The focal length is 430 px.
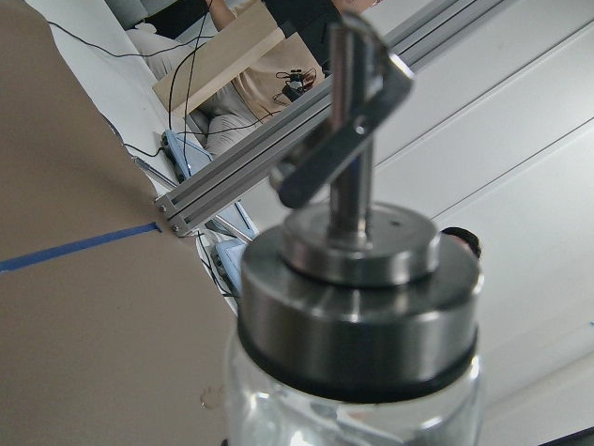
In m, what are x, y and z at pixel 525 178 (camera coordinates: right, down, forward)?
(1.258, -0.244, 2.387)

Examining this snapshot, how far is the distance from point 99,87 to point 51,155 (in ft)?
1.766

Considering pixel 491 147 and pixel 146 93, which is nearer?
pixel 146 93

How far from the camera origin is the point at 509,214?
7.937 feet

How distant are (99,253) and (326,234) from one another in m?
0.337

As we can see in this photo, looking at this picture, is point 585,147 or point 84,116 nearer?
point 84,116

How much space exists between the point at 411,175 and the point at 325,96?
200.9cm

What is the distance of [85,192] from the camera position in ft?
1.633

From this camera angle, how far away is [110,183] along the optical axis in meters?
0.553

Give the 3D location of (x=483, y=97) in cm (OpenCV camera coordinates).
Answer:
(102.1, -68.8, 236.6)

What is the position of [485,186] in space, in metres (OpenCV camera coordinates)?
(1.054, -0.205, 2.419)

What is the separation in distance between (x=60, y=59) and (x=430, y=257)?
2.119 ft

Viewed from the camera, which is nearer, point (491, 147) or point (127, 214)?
point (127, 214)

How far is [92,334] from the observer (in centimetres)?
38.5

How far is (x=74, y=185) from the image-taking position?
19.25 inches

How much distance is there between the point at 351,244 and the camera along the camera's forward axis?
0.641ft

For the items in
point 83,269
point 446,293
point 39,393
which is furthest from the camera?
point 83,269

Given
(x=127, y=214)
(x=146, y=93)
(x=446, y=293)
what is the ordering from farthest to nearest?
(x=146, y=93) > (x=127, y=214) > (x=446, y=293)

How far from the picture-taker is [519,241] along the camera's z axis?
95.68 inches

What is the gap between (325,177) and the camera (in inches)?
7.32

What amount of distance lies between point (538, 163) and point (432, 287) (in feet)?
8.328

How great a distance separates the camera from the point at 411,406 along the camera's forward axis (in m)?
0.192

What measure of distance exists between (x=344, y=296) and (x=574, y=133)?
104.27 inches
